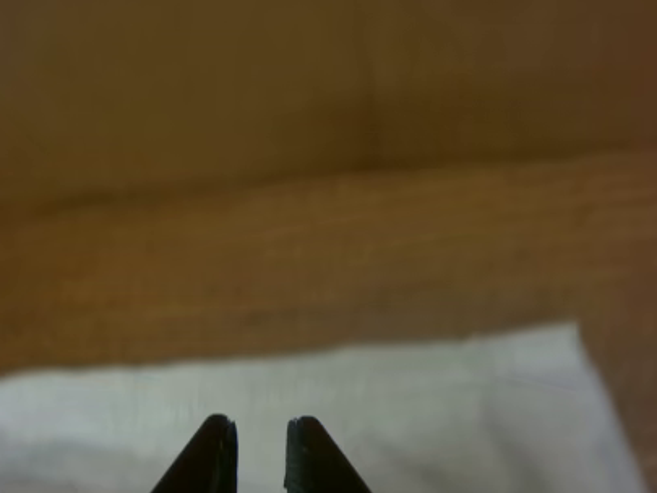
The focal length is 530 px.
The spot at pixel (145, 445) and the spot at pixel (169, 234): which of them is farther from the lens?
Answer:
spot at pixel (169, 234)
Is the spot at pixel (159, 219) further back in the scene than the spot at pixel (47, 412)? Reply YES or NO.
Answer:
YES
Please identify which of the spot at pixel (164, 213) and the spot at pixel (312, 98) is nearest the camera.
Answer:
spot at pixel (312, 98)
Depth of the spot at pixel (23, 75) from the viewer, in centimetres? Number only.
Answer:
20.5
Give the 3D distance separating the spot at pixel (23, 75) and the spot at pixel (312, 98). Give it in centimetres. Number only.
Answer:
12.2
